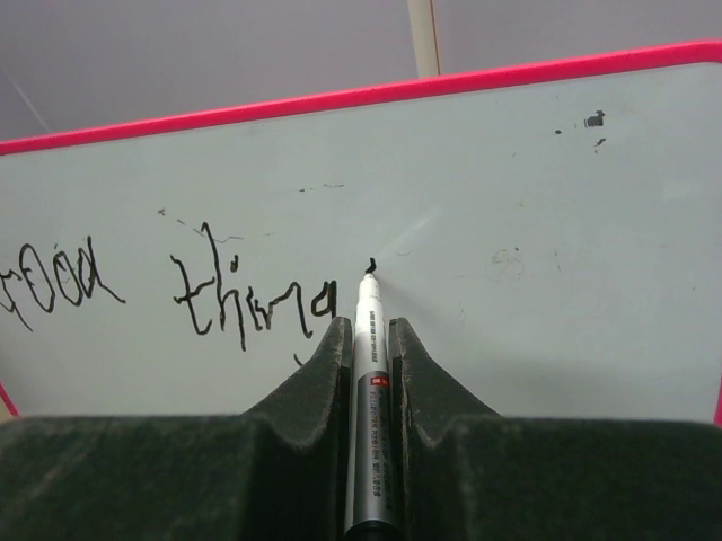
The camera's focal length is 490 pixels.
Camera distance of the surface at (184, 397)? 0.278 meters.
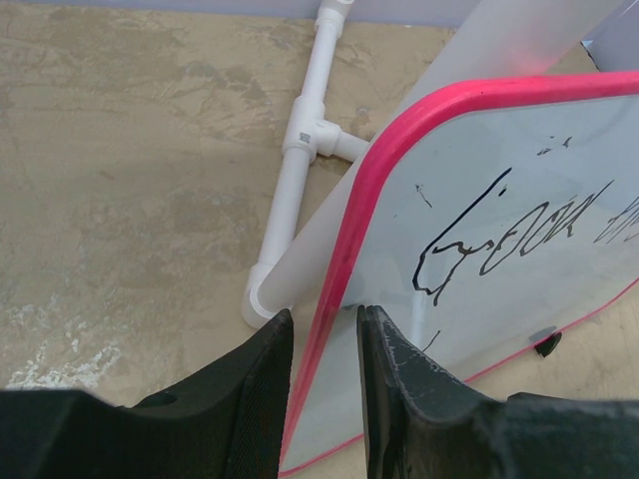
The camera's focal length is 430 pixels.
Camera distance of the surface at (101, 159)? 0.374 meters.
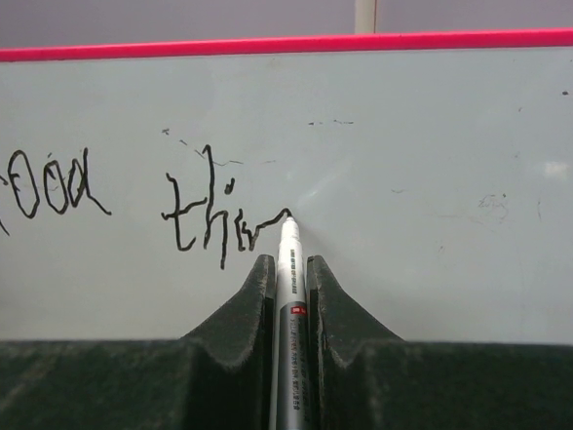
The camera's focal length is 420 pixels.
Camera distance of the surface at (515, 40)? 0.151 meters.
